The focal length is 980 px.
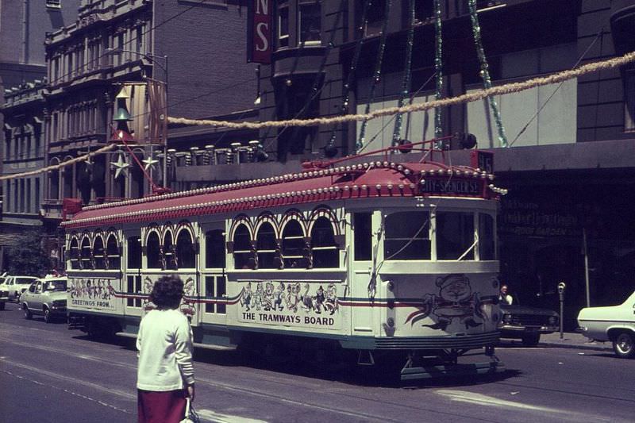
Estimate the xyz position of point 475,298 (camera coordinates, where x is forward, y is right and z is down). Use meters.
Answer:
(15.80, 2.55, 1.41)

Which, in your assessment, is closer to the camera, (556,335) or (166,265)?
(166,265)

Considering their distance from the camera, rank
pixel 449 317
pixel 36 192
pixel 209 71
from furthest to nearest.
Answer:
pixel 36 192 → pixel 209 71 → pixel 449 317

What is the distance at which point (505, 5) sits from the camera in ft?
93.8

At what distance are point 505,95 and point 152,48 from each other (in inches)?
1141

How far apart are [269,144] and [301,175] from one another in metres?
20.7

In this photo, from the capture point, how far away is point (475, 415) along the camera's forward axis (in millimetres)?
12273

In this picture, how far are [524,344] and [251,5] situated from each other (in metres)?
18.7

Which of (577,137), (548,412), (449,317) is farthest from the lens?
(577,137)

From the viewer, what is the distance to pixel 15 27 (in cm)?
6662

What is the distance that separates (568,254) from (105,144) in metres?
35.1

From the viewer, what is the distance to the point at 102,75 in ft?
193

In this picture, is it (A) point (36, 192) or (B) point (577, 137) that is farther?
(A) point (36, 192)

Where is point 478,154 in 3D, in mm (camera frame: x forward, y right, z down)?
(16812, 2766, -983)

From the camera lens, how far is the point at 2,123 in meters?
72.1

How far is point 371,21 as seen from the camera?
34.0m

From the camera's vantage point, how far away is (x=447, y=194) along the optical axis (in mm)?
15648

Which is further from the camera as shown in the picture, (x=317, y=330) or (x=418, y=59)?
(x=418, y=59)

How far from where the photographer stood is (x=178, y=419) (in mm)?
8219

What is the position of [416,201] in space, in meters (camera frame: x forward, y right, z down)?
(15.41, 1.56, -0.16)

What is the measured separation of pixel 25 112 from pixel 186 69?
67.4 ft

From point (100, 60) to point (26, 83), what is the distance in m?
14.7

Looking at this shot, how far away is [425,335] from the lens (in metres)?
15.2
